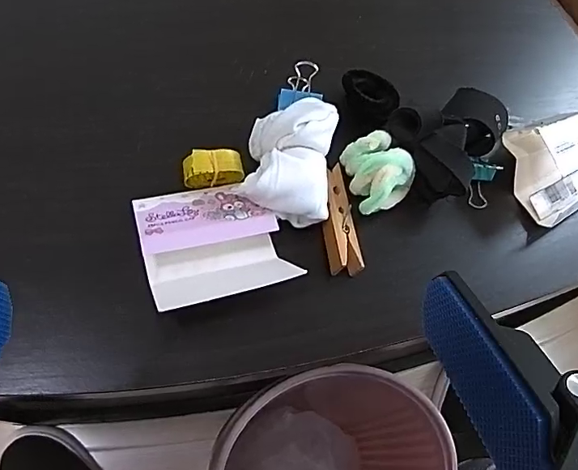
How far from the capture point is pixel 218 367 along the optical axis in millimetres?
220

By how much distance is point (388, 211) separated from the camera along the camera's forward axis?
0.27m

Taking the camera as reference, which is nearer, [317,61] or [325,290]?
[325,290]

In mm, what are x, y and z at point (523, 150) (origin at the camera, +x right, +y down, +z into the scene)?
(147, -46, 283)

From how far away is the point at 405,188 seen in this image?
0.876 ft

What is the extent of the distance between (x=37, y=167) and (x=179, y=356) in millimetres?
124

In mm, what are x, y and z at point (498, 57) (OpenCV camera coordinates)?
(171, -132, 355)

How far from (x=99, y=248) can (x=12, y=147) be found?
79mm

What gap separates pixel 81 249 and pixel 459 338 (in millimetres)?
185

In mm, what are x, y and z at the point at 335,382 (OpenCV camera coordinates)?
(44, 132, 435)

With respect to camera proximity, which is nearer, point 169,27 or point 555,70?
point 169,27

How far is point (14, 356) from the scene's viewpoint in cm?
19.9

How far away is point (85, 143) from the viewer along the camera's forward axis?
25.0 centimetres

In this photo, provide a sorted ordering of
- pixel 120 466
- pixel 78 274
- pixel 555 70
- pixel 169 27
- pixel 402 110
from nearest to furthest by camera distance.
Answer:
pixel 78 274 → pixel 402 110 → pixel 169 27 → pixel 555 70 → pixel 120 466

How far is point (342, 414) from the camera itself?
532mm

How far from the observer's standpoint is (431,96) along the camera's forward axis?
0.32m

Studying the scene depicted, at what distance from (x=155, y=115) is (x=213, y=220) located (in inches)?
3.18

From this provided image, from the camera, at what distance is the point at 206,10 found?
1.017ft

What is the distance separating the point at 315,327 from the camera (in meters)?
0.24

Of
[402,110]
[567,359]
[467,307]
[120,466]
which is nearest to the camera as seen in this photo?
[467,307]

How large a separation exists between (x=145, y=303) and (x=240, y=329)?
46 mm

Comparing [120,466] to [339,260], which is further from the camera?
[120,466]
